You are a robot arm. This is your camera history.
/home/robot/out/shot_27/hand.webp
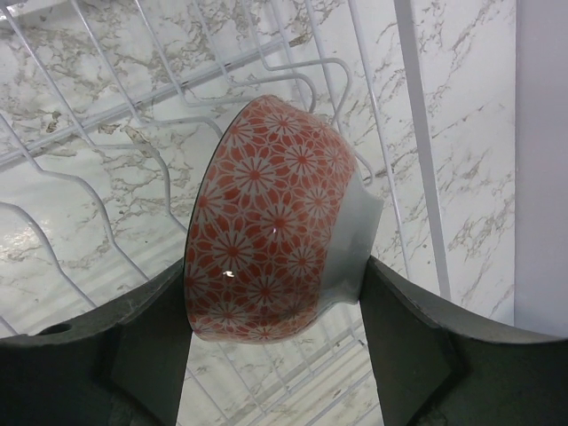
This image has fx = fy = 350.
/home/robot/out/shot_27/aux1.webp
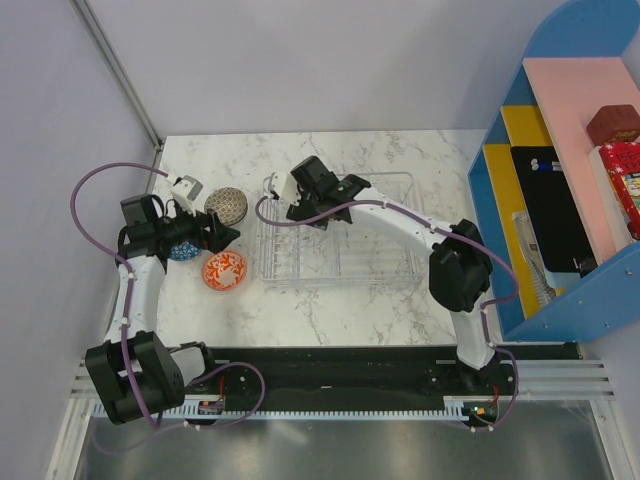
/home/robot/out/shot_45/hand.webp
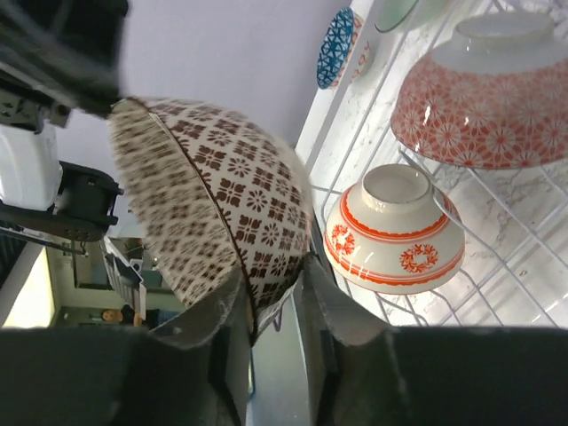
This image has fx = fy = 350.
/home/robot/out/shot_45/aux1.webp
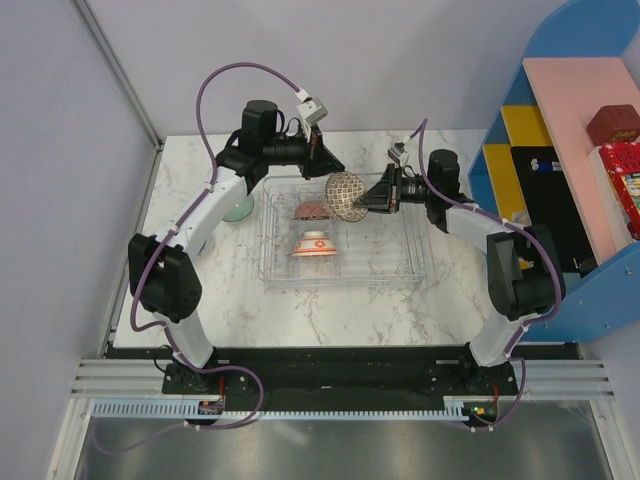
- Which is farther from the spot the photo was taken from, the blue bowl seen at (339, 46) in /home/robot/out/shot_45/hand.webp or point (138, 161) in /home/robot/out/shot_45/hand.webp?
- The blue bowl seen at (339, 46) in /home/robot/out/shot_45/hand.webp.
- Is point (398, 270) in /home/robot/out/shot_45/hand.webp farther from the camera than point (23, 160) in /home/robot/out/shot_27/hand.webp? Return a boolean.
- True
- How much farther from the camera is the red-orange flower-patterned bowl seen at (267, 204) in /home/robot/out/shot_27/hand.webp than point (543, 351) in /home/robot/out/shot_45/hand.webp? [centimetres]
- 8.1 cm.
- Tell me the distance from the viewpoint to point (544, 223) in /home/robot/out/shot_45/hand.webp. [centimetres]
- 24.8 cm.
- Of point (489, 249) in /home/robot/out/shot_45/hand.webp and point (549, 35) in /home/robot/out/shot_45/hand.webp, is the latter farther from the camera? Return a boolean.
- False
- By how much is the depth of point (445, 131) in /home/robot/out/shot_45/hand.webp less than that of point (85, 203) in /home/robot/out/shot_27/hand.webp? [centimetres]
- 3.1 cm.
